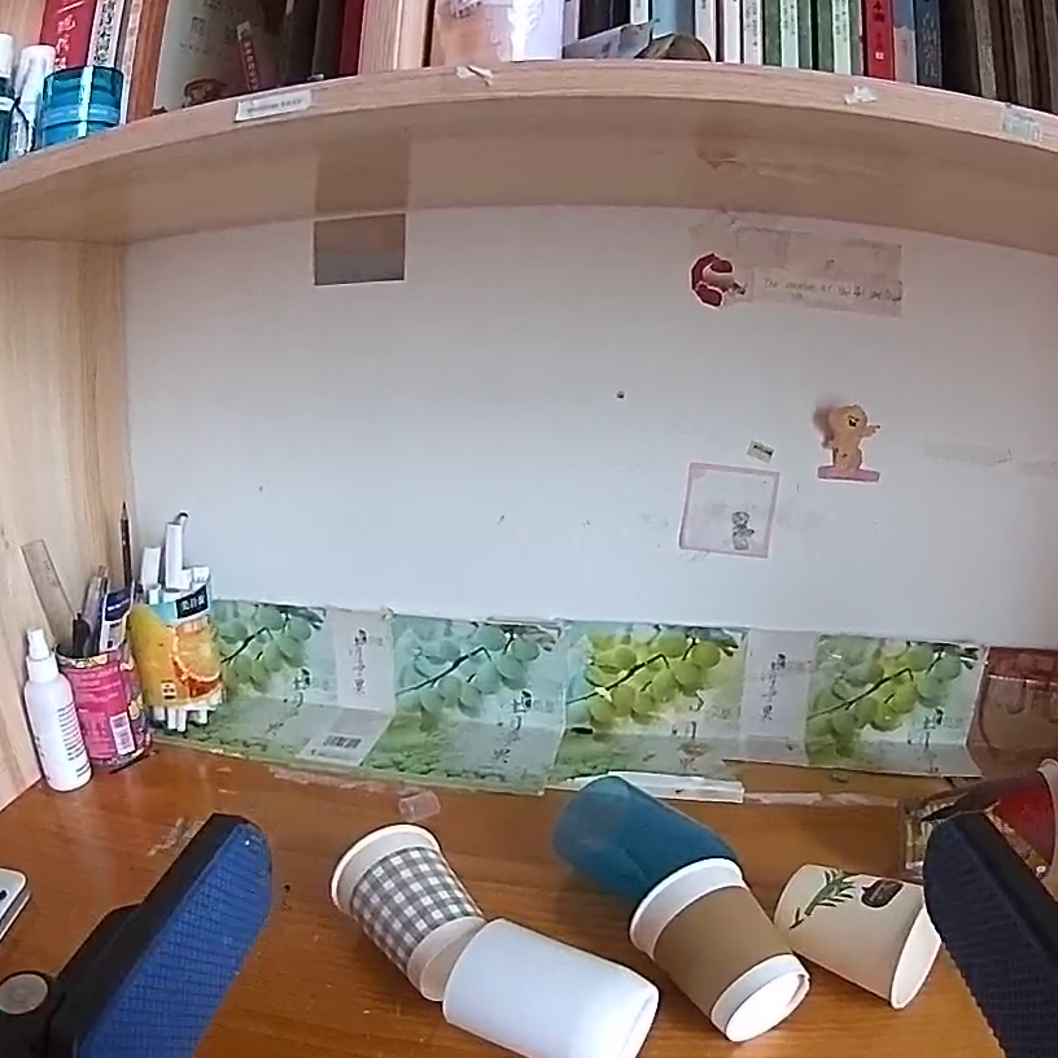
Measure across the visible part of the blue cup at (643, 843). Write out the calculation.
Real size ≈ 6.4 cm
Endpoints: (613, 893), (667, 805)
Size in the image = √((667 - 613)² + (893 - 805)²) = 103 px
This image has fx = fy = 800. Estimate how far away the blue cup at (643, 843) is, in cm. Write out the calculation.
Distance = focal length · real size / size in the image = 800 · 6.4 / 103 = 49.7 cm
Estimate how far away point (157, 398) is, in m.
0.640
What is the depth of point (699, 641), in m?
0.656
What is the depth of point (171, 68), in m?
0.435
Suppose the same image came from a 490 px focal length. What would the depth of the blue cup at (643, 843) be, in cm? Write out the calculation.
Distance = focal length · real size / size in the image = 490 · 6.4 / 103 = 30.4 cm
